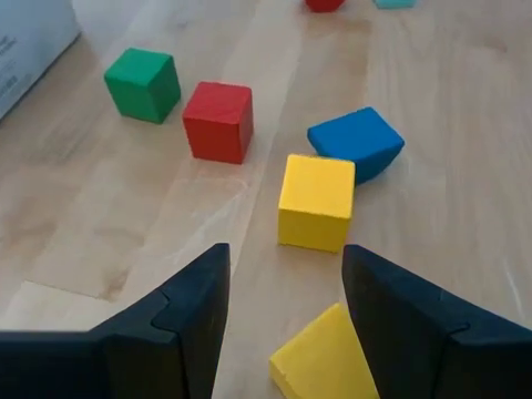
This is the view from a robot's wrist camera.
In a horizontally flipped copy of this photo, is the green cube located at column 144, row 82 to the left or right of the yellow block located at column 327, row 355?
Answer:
right
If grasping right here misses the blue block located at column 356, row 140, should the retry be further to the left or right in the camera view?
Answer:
right
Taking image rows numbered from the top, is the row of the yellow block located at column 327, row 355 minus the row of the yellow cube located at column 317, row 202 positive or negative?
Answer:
positive
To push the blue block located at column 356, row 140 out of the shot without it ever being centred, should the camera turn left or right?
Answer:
left
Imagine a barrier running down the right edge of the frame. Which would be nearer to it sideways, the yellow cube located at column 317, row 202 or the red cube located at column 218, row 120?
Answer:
the yellow cube
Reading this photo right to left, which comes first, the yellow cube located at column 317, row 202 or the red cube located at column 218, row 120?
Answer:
the yellow cube
